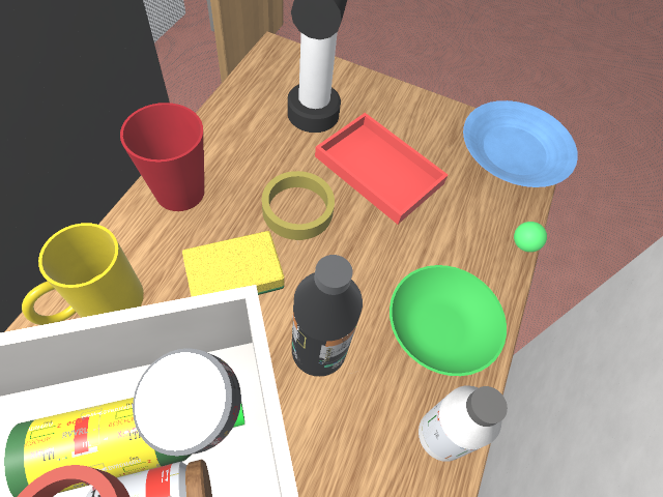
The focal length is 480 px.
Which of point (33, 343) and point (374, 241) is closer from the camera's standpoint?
point (33, 343)

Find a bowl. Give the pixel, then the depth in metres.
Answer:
[448,320], 0.574 metres

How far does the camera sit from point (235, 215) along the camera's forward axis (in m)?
0.629

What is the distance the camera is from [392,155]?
70.2 centimetres

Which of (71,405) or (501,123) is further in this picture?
(501,123)

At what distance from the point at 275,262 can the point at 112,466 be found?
0.258 m

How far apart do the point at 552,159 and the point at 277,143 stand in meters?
0.407

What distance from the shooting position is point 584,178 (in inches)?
68.68

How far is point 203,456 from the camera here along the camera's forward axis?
0.478 meters

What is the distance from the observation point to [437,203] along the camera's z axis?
66.8 cm

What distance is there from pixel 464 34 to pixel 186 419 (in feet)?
7.062

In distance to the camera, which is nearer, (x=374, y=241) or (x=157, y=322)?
(x=157, y=322)

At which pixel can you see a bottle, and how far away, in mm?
(462, 422), 412 mm

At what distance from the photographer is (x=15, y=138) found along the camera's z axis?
0.763m

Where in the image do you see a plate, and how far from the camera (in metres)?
[520, 144], 0.734 metres

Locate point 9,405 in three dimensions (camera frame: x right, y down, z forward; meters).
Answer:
(-0.323, 0.157, 0.486)

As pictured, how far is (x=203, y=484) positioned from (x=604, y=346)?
0.754m

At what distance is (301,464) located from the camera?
1.589 ft

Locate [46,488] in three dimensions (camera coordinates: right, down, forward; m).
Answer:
(-0.225, 0.189, 0.383)

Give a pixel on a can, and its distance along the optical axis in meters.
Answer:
[186, 402], 0.396 meters

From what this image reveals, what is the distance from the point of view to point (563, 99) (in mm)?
1954
